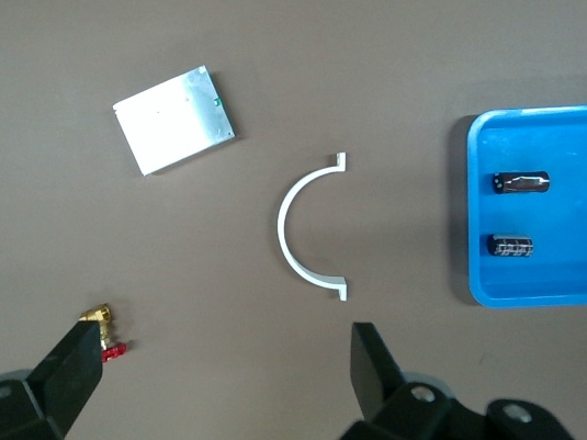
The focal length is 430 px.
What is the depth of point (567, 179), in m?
0.578
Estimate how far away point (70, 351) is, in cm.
12.7
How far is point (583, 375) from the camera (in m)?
0.601
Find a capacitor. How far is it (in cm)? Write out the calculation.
Location: (519, 182)
Endpoints: (493, 183), (550, 181)
Size in the image = √((550 − 493)² + (183 − 181)²) = 57 px
Physical size ≈ 7.1 cm
Depth = focal length × physical size / size in the image = 430 × 7.1 / 57 = 53.6 cm
